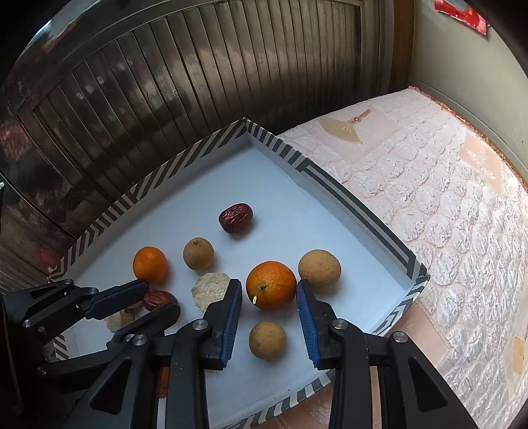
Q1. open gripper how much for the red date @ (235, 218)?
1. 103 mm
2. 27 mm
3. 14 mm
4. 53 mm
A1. 2

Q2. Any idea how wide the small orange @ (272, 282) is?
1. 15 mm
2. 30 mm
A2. 2

